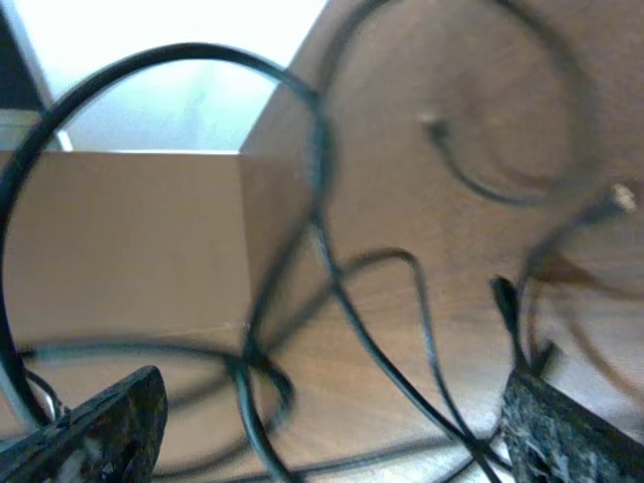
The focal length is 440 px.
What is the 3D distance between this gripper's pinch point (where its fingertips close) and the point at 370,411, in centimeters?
45.5

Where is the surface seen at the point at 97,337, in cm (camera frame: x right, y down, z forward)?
(-44.8, 19.1, 87.8)

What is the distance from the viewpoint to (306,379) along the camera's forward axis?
71.4 centimetres

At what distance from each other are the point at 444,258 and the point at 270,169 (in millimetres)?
526

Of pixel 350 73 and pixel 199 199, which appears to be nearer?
pixel 350 73

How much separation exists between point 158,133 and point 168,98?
0.491 ft

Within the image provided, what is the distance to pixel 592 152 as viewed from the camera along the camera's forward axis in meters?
0.248

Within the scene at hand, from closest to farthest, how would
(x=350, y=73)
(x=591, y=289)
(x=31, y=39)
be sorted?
(x=591, y=289), (x=350, y=73), (x=31, y=39)

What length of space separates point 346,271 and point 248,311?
504mm

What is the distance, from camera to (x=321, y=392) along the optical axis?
0.655 meters

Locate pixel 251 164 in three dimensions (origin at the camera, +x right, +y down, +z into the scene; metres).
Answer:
(-0.154, -0.169, 0.961)

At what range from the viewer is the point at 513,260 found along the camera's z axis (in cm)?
30.7

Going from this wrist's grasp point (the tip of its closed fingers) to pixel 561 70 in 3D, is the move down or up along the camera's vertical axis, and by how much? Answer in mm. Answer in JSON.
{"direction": "up", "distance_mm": 140}

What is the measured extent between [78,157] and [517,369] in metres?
0.952

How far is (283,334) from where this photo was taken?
810 mm

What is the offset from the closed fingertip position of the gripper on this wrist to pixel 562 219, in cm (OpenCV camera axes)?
(14.9, -4.8, 17.4)

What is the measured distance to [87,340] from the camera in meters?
0.871

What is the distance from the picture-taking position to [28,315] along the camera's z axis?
842 millimetres

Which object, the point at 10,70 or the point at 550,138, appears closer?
the point at 550,138

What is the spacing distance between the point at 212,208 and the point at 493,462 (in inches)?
32.59

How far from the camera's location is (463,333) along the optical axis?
1.179 ft

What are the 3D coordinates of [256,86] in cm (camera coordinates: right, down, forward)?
(-11.5, -27.5, 77.3)

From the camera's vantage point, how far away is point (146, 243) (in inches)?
37.50

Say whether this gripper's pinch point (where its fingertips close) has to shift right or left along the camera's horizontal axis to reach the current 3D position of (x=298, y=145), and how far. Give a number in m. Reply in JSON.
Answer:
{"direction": "left", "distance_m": 0.039}

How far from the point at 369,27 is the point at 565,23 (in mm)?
254

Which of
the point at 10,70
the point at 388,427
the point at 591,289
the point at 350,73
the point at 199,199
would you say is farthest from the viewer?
the point at 199,199

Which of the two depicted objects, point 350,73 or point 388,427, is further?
point 350,73
